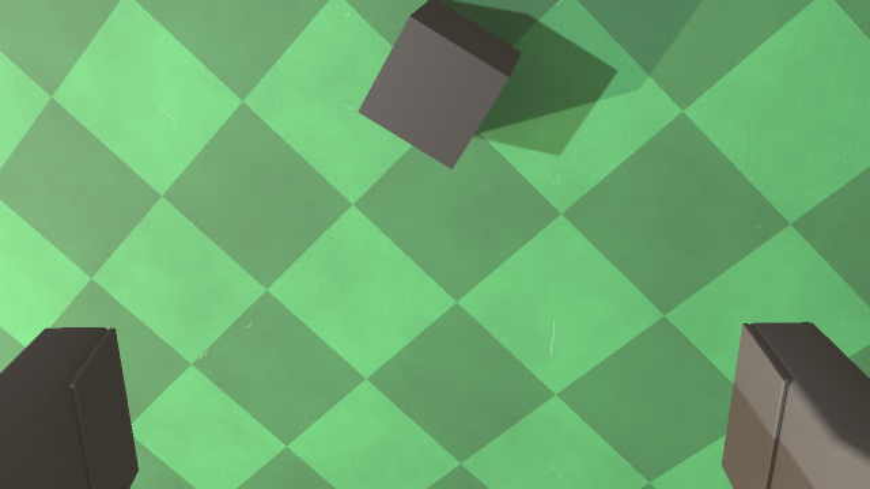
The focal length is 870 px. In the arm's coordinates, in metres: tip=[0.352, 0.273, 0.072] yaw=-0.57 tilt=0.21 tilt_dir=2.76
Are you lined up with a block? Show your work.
Block: at (439, 82)
Spot straight below the gripper: (535, 91)
Error right in the image ≈ -0.024 m
Error up in the image ≈ 0.010 m
Image right, in the arm's axes = (cos(yaw), sin(yaw)) = (cos(-0.57), sin(-0.57)) = (0.842, -0.540)
Image up, in the arm's axes = (-sin(yaw), cos(yaw)) = (0.540, 0.842)
Move = error right * image right + error up * image up = -0.024 * (0.842, -0.540) + 0.010 * (0.540, 0.842) = (-0.015, 0.021) m
New position = tip + move = (0.352, 0.273) + (-0.015, 0.021) = (0.337, 0.294) m
Length of the move = sqrt((-0.015)^2 + 0.021^2) = 0.026 m
Lined up (within 0.02 m)? 0.026 >= 0.02, so no
